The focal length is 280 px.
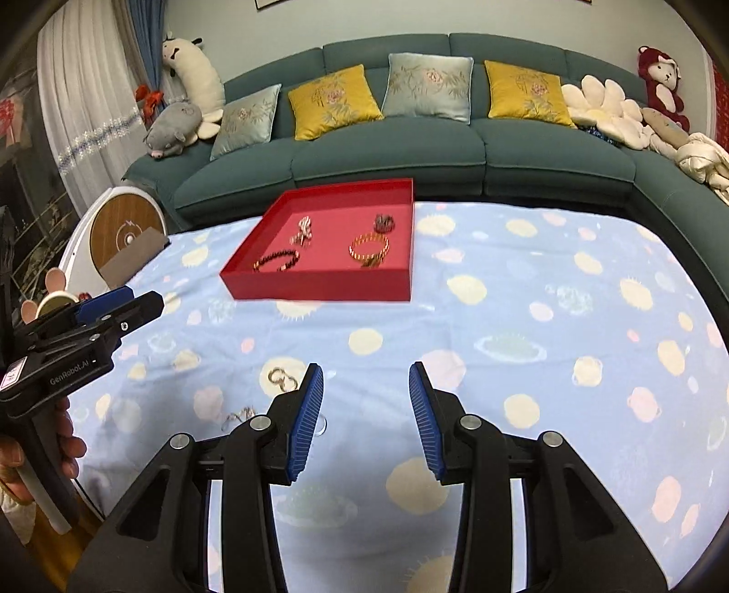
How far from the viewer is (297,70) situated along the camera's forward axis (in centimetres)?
119.3

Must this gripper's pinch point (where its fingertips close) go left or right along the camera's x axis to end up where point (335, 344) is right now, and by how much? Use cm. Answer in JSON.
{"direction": "left", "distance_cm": 3.2}

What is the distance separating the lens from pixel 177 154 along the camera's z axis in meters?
1.111

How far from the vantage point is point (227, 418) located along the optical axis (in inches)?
9.27

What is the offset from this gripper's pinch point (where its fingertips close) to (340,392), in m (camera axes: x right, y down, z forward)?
(-0.024, 0.051, 0.114)

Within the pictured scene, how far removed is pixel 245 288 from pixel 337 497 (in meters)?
0.266

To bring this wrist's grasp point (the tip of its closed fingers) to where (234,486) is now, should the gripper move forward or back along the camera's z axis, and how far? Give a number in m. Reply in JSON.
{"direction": "back", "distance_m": 0.081}

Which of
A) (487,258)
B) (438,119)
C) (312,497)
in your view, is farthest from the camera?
(438,119)

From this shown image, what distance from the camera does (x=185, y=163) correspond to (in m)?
1.160

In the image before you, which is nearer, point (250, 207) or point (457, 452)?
point (457, 452)

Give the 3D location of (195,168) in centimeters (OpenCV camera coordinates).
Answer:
(-92.9, -69.6, 121.5)

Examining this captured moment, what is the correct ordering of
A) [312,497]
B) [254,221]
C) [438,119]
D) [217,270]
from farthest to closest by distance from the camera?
[438,119] → [254,221] → [217,270] → [312,497]

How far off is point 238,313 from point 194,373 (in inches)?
3.90

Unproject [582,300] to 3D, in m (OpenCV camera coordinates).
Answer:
(0.259, 0.005, 0.260)

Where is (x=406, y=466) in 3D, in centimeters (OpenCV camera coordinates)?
(3.2, 13.1, 18.5)

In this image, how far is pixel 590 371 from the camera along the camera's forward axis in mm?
200

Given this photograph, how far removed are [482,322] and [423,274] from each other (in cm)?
9.7

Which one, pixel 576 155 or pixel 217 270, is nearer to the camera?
pixel 217 270

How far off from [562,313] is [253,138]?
148.2 cm

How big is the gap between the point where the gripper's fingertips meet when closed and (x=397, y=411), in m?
0.113

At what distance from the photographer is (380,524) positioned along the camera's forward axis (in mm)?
153

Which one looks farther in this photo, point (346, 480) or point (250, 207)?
point (250, 207)

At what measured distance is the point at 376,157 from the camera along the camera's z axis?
88.1 centimetres

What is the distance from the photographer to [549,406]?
191 millimetres

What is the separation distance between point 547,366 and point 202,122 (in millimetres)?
1873

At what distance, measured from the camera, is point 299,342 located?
0.292 meters

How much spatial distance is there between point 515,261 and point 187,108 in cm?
172.9
